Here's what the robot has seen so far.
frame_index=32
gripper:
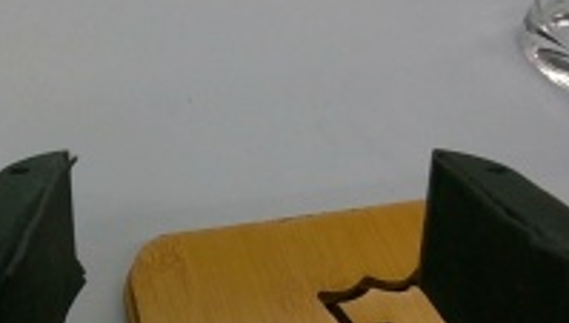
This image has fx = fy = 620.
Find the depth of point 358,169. 21.9 cm
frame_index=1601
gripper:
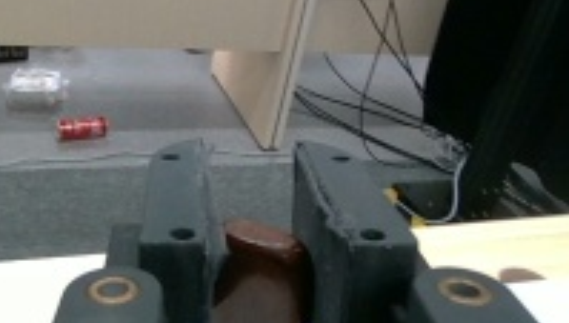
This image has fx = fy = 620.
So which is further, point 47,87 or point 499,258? point 47,87
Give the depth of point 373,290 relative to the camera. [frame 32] 17.7 cm
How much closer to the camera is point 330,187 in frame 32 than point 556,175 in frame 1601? 145.7 cm
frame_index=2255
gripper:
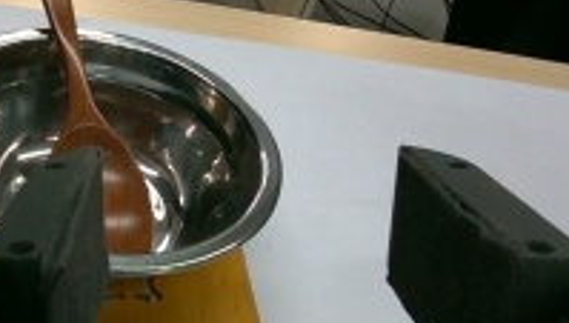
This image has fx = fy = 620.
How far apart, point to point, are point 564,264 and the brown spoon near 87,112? 20.7 cm
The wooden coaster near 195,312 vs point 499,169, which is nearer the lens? the wooden coaster near 195,312
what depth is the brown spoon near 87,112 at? 24.6 cm
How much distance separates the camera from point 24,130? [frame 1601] 175.3 cm
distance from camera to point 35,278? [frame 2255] 6.6 cm
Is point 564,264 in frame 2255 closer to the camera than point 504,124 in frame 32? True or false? true
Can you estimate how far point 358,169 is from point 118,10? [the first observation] 11.8 cm
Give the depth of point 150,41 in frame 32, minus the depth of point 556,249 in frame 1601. -35.3 cm
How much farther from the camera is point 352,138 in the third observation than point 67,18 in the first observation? 13.5 cm
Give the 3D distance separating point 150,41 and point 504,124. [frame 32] 14.2 cm
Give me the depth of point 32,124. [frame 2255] 25.6 cm
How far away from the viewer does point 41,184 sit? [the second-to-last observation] 155.2 cm
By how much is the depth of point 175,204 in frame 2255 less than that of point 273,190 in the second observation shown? 150.5 cm
